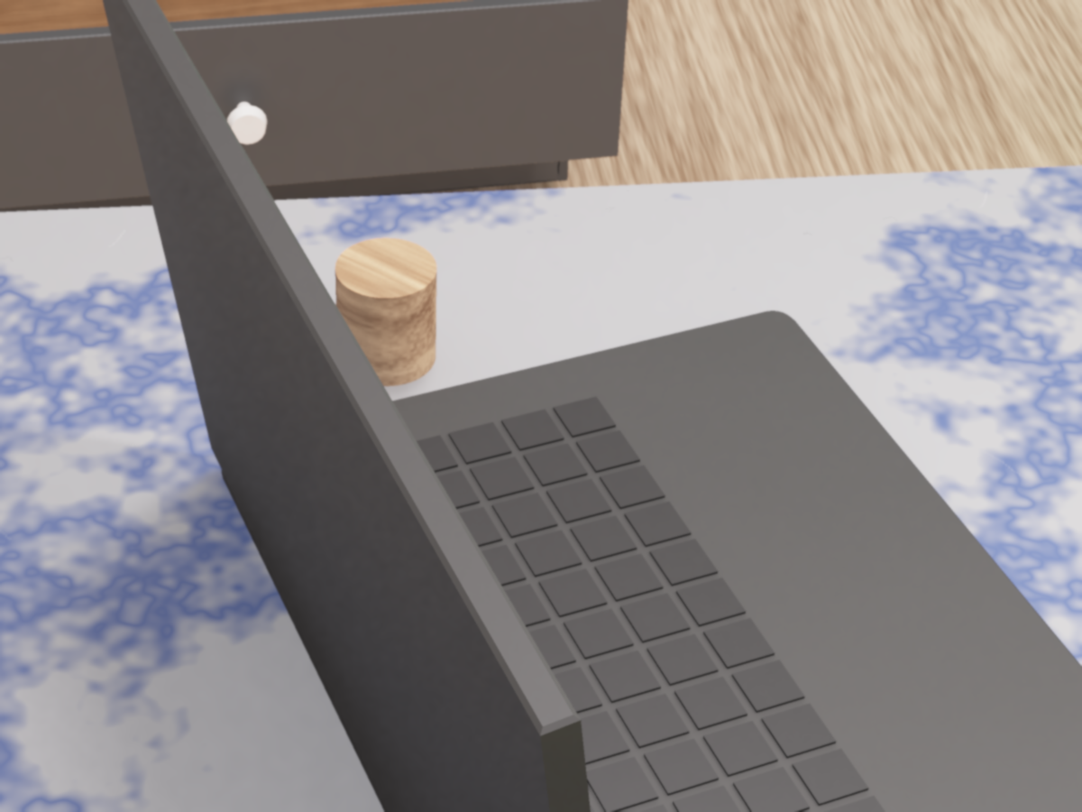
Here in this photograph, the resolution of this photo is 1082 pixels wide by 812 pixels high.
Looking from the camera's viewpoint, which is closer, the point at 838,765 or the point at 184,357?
the point at 838,765

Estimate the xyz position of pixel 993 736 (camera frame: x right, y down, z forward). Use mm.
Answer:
(132, 96, 672)

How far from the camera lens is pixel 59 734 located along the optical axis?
675 millimetres

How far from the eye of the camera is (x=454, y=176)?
1.945 m

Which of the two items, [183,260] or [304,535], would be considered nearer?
[304,535]

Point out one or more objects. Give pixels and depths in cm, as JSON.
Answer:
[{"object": "cylinder", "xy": [390, 306], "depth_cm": 78.3}]

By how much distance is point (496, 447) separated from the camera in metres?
0.761

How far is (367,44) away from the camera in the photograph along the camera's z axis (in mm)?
1628

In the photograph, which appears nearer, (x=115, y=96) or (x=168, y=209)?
(x=168, y=209)

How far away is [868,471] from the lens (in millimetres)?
761

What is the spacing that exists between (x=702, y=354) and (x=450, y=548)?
36.7 cm

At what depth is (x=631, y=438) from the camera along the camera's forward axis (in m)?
0.769

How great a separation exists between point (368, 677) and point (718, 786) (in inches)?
4.63

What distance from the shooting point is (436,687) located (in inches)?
19.70

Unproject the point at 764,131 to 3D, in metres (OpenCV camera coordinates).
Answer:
(0.199, -0.245, 2.058)

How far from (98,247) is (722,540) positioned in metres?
0.277

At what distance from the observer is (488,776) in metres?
0.477

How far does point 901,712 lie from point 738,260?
0.798 feet
